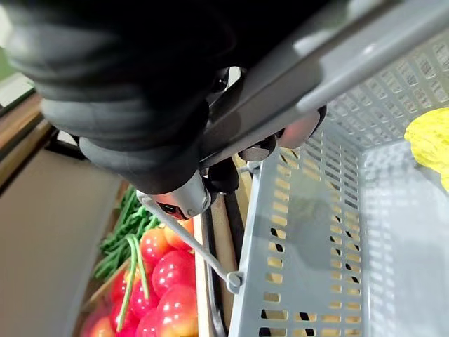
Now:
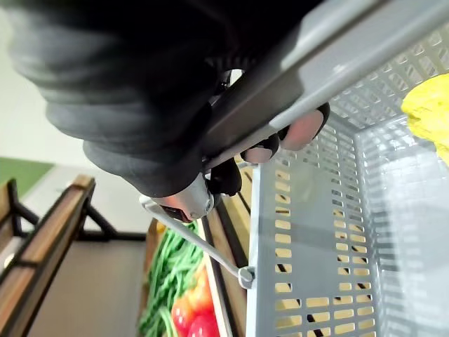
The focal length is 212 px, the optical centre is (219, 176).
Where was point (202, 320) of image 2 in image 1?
[175, 255]
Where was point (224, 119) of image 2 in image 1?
on the gripper
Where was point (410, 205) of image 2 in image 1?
out of view
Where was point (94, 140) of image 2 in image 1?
on the gripper
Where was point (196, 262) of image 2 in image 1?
hidden
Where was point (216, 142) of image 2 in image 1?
on the gripper
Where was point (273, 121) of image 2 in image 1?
moved
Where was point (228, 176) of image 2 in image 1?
on the gripper
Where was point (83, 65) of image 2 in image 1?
on the gripper
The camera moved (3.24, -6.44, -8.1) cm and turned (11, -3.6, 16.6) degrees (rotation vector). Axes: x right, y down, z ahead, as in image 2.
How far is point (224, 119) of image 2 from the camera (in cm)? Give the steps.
In image 1: it moves with the camera, so can't triangulate
Depth by eye ≈ 8.2 cm
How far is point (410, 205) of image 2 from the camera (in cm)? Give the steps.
In image 1: out of view, so can't triangulate
Depth by eye ≈ 26.2 cm
